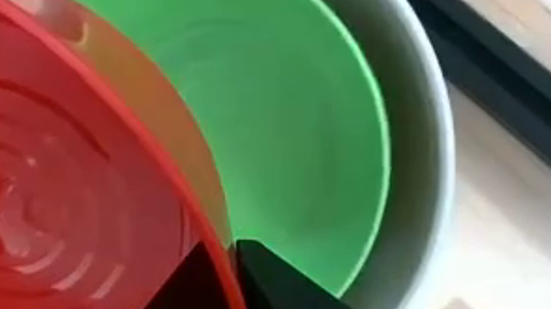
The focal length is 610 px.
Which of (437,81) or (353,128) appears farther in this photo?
(353,128)

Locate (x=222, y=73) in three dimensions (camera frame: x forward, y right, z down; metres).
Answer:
(0.215, -0.019, -0.028)

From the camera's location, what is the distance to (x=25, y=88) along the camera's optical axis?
0.113m

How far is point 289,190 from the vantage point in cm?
21.3

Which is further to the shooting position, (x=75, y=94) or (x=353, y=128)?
(x=353, y=128)

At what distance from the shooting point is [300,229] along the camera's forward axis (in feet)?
0.687

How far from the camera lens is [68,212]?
0.123 m

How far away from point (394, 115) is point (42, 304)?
0.099 meters

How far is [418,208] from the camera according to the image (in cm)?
15.8

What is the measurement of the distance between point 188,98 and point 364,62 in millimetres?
79

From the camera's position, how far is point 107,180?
0.119m

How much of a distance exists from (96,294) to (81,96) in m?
0.044

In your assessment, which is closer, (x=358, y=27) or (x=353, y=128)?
(x=358, y=27)

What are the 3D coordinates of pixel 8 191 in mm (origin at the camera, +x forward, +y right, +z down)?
(123, -57, 8)

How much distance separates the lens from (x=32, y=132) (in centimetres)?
11.8

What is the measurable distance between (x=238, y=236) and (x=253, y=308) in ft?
0.433

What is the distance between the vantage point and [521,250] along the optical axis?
0.224 meters

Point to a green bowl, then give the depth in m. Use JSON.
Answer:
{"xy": [263, 100], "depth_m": 0.212}
